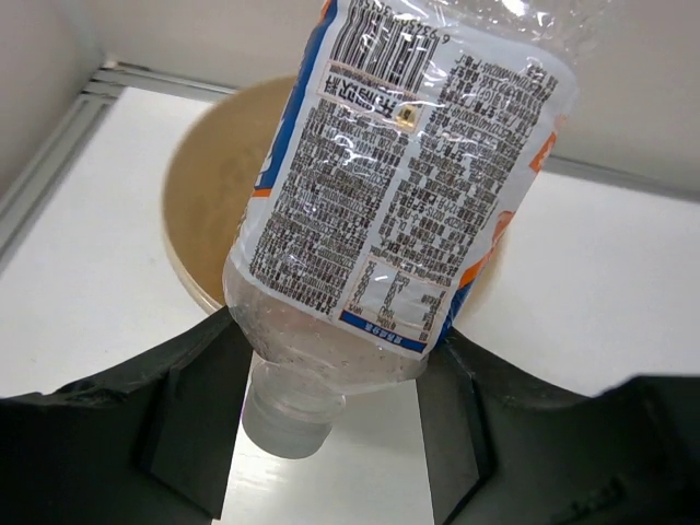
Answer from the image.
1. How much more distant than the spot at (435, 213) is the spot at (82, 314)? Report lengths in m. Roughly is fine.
roughly 0.38 m
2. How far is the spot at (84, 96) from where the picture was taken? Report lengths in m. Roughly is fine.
roughly 0.65 m
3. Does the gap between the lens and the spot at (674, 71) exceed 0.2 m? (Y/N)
Y
